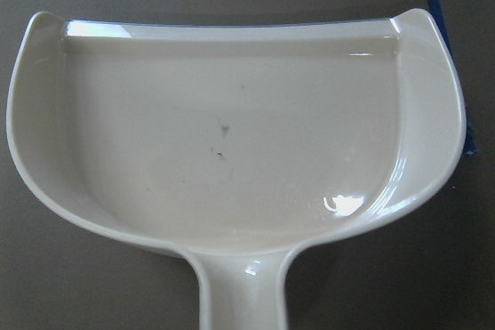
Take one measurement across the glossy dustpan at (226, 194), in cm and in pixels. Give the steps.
True size ≈ 19.4 cm
Edge pixels: (36, 196), (433, 193)
Size in pixels = √((433 − 36)² + (196 − 193)²) = 397 px
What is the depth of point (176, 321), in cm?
25.0
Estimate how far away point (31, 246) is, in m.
0.256
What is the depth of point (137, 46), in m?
0.273
